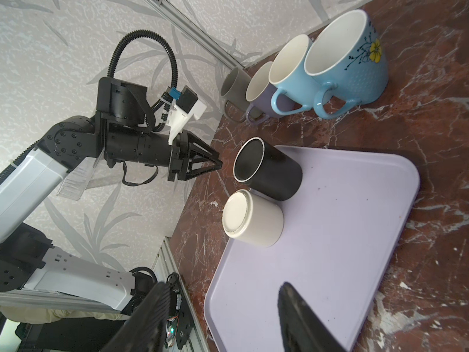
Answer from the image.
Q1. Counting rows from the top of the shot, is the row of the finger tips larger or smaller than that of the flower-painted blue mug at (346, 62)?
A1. larger

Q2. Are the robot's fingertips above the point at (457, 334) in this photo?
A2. yes

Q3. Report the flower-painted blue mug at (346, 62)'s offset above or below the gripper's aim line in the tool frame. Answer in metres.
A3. up: 0.096m

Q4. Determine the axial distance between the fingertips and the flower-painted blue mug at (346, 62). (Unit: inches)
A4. approx. 8.4in

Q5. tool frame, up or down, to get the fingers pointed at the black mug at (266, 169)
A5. down

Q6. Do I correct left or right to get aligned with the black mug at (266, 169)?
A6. right

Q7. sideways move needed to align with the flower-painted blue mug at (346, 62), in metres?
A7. right: 0.158m

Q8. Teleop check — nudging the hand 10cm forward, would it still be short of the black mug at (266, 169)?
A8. yes

